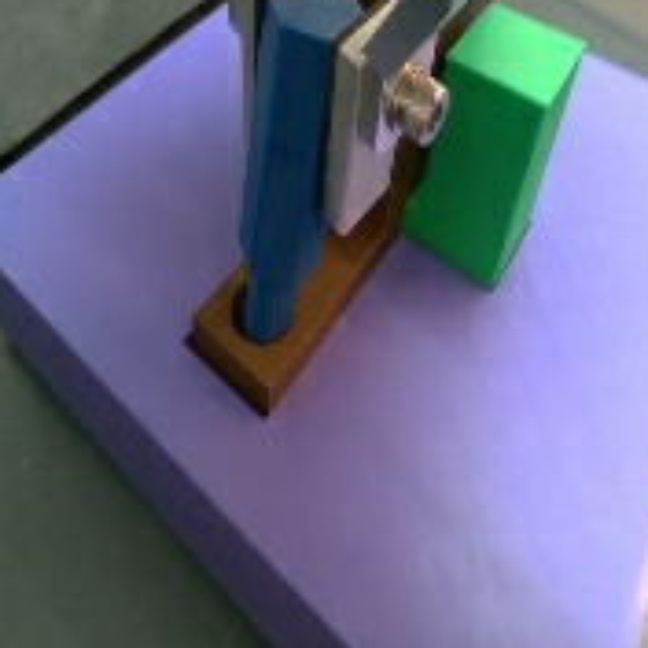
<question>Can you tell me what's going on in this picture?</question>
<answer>A gripper holds a faceted peg-like piece in a hole in a brown bar on a purple platform, with a green block standing nearby.</answer>
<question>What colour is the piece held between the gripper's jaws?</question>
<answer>The held piece is blue.</answer>
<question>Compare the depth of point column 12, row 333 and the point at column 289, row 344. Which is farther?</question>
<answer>point column 12, row 333</answer>
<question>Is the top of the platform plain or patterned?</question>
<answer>Plain and smooth</answer>
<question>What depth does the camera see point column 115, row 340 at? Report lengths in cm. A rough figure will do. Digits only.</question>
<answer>18</answer>
